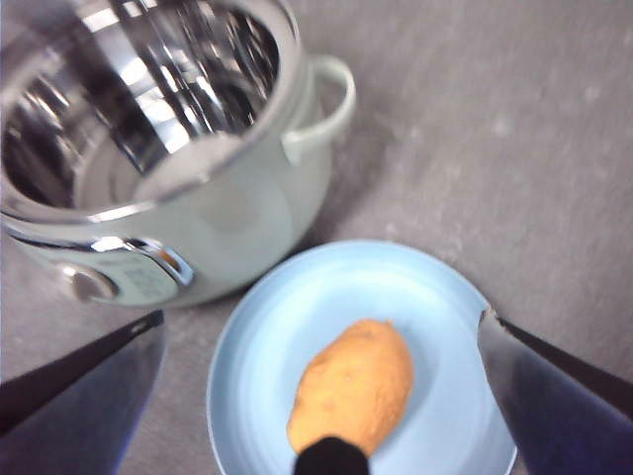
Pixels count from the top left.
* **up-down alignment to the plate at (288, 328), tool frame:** 113 millimeters down
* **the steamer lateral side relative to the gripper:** Left
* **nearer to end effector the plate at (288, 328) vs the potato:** The potato
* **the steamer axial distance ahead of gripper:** 292 millimeters
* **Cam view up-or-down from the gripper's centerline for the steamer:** Up
